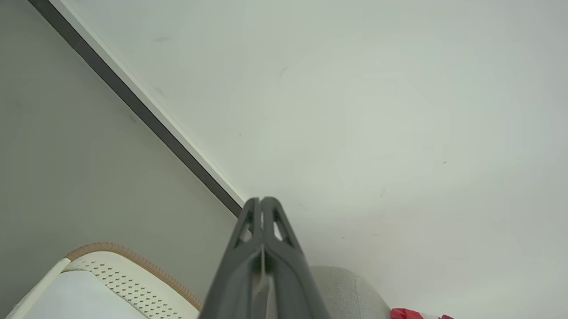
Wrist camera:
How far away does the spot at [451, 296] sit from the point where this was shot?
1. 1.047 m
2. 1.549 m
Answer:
1. 1.047 m
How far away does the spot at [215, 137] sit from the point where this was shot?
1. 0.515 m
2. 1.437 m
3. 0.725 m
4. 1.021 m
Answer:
3. 0.725 m
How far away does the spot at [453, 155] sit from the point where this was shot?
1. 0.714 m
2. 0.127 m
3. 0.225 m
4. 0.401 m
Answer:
1. 0.714 m
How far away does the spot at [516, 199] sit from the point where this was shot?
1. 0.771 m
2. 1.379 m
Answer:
1. 0.771 m
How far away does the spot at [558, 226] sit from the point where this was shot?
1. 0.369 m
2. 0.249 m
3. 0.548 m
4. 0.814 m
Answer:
4. 0.814 m
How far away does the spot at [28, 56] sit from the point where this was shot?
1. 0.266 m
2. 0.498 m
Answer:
2. 0.498 m
